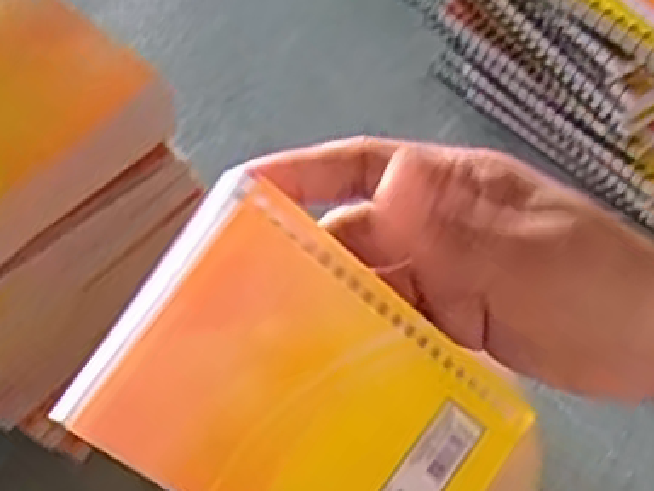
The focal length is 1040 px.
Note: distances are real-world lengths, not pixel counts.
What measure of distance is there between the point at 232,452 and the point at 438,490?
0.239 feet

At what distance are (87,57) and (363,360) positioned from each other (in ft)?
0.540

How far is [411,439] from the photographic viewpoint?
1.037 ft

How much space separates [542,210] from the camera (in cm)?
27.9

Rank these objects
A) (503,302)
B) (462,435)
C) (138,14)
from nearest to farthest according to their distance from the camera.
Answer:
1. (503,302)
2. (462,435)
3. (138,14)

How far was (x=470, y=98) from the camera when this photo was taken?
1.781 feet

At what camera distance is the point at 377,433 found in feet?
1.020

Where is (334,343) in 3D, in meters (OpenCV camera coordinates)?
(0.002, 0.028, 0.297)

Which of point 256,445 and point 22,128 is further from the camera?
point 22,128

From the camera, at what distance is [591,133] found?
1.524 feet

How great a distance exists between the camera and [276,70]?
570 millimetres

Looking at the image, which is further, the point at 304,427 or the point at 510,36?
the point at 510,36

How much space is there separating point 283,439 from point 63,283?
152 millimetres

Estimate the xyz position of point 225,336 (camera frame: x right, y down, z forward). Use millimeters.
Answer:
(-27, 25, 283)

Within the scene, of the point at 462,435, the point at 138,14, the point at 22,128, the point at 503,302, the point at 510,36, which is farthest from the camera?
the point at 138,14

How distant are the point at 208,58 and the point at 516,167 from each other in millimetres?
321

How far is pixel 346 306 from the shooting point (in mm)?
294

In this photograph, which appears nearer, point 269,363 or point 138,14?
point 269,363

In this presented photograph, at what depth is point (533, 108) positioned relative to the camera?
503 mm

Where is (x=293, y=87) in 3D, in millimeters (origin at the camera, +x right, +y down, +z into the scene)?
(-17, -83, 564)

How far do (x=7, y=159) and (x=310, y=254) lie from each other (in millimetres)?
142

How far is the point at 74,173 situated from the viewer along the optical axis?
38.8cm

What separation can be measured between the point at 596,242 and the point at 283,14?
1.163 ft
